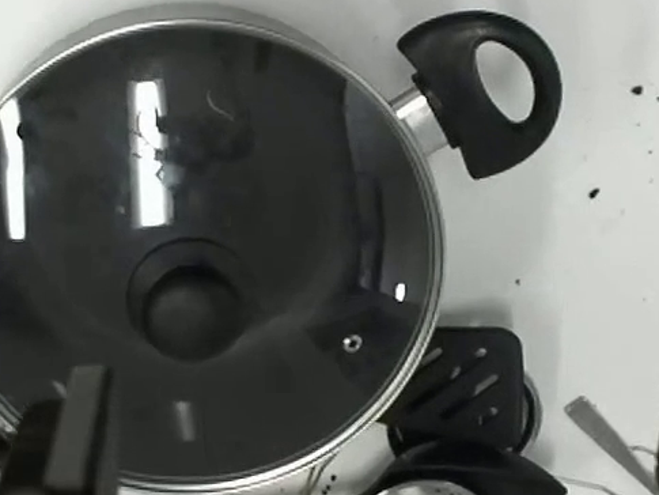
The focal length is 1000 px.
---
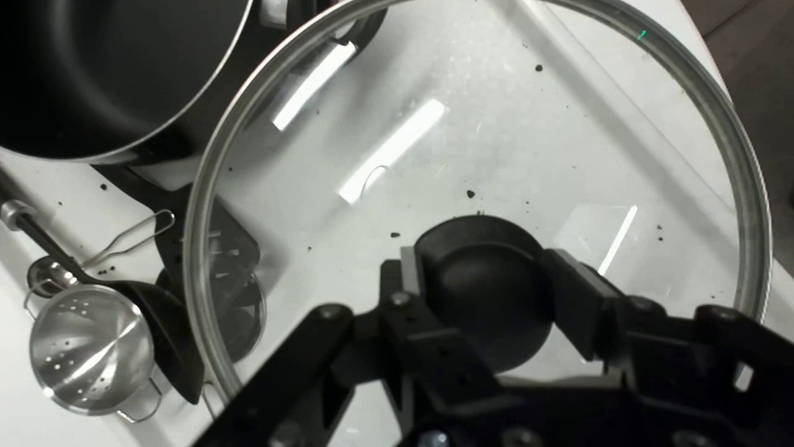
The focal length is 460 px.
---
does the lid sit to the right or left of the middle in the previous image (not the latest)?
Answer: left
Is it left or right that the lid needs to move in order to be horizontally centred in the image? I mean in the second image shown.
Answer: left
